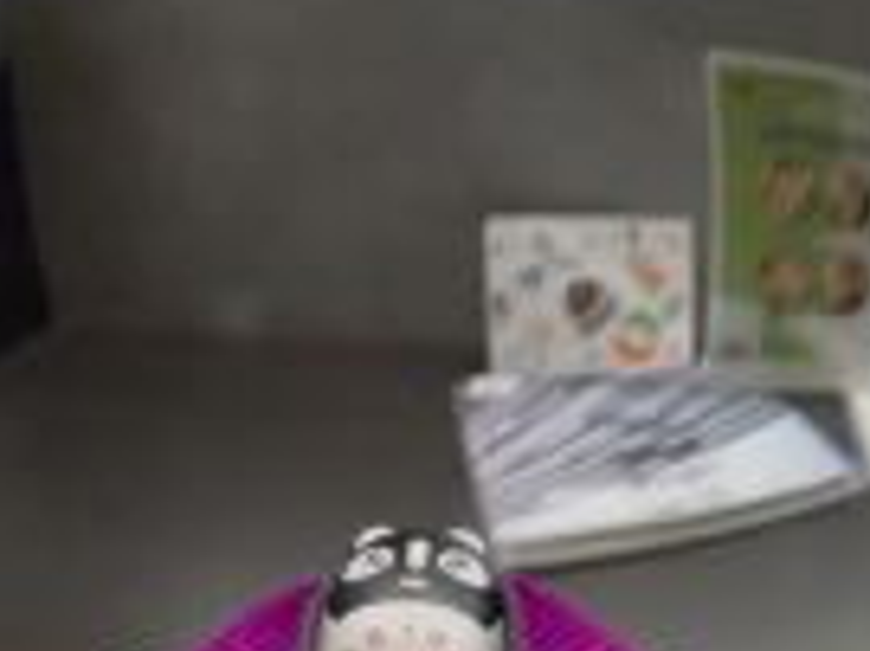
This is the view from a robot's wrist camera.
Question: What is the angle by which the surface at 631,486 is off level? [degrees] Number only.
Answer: 1

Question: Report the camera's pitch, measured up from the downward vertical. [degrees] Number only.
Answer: 68

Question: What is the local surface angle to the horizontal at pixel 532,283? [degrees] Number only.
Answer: 73

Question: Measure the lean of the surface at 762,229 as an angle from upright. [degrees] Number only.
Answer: 0

